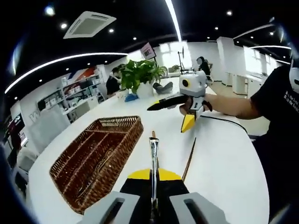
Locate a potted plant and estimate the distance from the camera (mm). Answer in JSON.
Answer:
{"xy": [140, 77], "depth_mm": 634}

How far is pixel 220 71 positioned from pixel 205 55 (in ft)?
3.085

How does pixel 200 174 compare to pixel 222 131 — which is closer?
pixel 200 174

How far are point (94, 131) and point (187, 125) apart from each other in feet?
1.052

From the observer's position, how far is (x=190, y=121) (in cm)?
20.8

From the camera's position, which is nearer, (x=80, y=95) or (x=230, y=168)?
(x=230, y=168)

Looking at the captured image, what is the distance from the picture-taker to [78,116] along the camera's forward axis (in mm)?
2378

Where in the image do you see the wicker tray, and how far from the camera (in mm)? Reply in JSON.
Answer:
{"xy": [95, 161], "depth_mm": 227}

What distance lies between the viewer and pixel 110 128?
409 mm

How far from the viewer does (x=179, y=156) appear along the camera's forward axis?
223 millimetres

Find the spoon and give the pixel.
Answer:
(153, 158)

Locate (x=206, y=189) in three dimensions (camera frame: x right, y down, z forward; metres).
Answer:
(0.097, 0.130, 0.131)

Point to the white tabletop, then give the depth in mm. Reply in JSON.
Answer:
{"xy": [224, 158], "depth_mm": 176}

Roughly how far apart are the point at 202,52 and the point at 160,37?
191.3cm

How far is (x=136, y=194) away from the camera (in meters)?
0.059

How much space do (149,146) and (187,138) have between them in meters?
0.112

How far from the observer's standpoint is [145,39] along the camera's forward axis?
3081 mm

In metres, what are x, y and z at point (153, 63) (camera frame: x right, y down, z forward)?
(-0.005, -0.391, 0.595)

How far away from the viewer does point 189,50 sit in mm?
3358

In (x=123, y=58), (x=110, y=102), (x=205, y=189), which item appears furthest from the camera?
(x=123, y=58)

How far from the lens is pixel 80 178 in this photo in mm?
162
